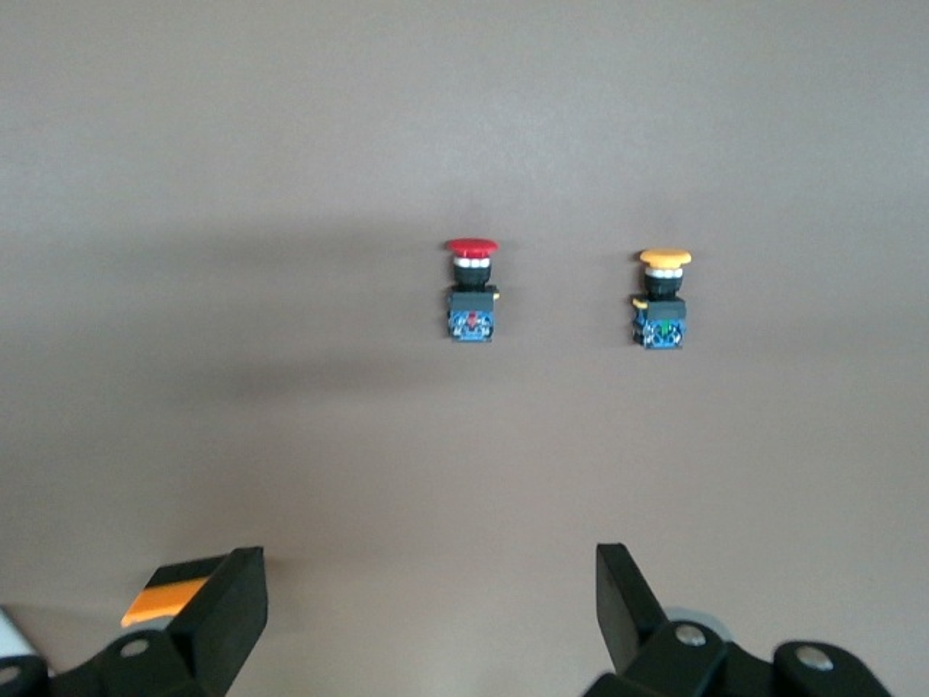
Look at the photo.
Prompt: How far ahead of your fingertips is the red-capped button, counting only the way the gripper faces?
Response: Approximately 26.8 centimeters.

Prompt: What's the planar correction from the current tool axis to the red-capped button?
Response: Right 1.5 centimeters, up 10.6 centimeters.

